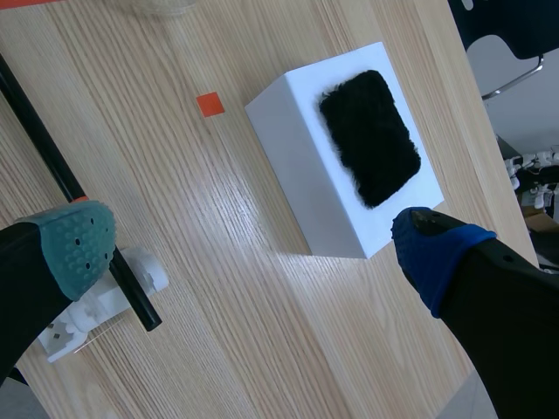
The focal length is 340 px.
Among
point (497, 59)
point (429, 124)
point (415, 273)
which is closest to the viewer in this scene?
point (415, 273)

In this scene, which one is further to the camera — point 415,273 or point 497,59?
point 497,59

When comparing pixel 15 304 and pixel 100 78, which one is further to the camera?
pixel 100 78

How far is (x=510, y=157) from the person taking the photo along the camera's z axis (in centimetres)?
171.5

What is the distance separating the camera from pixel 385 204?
27.6cm

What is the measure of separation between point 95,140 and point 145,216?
0.066m

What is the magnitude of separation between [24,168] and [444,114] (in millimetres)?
452

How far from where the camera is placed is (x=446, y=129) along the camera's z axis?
445 mm

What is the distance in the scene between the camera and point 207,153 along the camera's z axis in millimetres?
292

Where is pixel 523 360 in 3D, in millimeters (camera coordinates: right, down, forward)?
(48, 31, 68)

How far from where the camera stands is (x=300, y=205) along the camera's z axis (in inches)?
12.11

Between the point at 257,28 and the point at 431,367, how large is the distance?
42.1 cm

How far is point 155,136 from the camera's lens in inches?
10.73

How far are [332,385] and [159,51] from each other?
1.129 feet

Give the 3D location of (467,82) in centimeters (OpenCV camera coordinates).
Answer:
(25.6, -17.6, 47.4)

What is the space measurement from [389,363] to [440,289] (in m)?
0.330

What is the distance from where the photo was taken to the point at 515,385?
7.0 cm

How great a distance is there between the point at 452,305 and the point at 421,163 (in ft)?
0.758

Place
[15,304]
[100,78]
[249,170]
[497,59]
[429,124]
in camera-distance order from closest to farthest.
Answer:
[15,304], [100,78], [249,170], [429,124], [497,59]

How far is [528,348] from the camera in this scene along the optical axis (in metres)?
0.066

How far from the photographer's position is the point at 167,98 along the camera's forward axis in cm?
27.9

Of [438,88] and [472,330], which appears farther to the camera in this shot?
[438,88]

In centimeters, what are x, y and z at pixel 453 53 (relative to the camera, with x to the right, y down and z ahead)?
(23.1, -21.2, 46.4)
